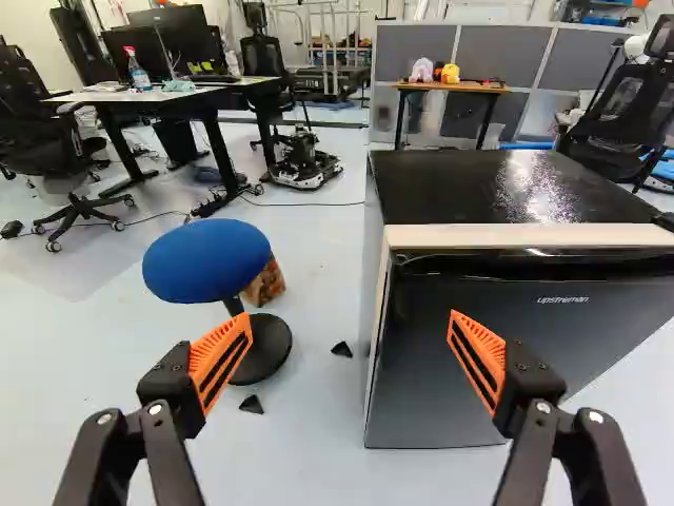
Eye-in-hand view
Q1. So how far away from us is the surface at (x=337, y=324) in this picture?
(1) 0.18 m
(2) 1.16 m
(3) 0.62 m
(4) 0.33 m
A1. (2)

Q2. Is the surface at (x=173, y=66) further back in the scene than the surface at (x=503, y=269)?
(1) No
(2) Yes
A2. (2)

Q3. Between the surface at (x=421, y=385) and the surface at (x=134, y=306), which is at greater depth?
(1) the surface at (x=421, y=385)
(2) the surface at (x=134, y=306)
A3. (2)

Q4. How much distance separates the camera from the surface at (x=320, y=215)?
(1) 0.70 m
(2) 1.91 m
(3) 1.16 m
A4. (2)

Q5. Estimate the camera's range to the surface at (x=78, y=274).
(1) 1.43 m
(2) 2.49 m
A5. (1)

